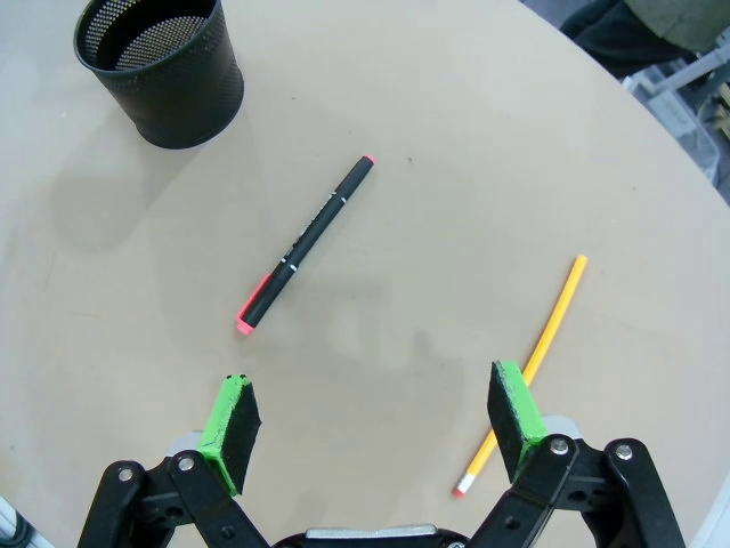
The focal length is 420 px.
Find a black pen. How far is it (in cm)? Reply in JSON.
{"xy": [306, 243], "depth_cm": 24.1}
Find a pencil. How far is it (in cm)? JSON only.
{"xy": [546, 330], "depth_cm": 26.0}
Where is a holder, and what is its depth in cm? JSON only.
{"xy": [161, 69], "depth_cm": 15.8}
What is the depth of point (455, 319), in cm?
25.6
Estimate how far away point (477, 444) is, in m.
0.251
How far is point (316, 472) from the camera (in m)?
0.236
